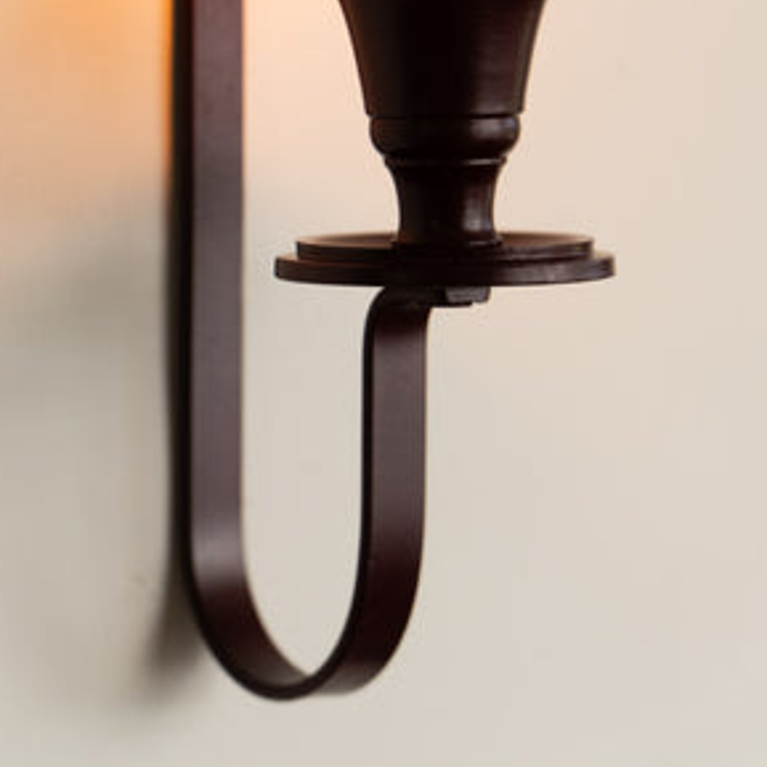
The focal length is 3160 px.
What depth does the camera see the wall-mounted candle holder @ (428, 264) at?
0.425 metres

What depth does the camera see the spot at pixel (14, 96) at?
0.460 metres

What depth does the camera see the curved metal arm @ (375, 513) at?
0.453 metres

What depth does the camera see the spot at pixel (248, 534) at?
0.489 metres

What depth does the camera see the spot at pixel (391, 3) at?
0.426 metres

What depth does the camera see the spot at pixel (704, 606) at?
0.549 metres

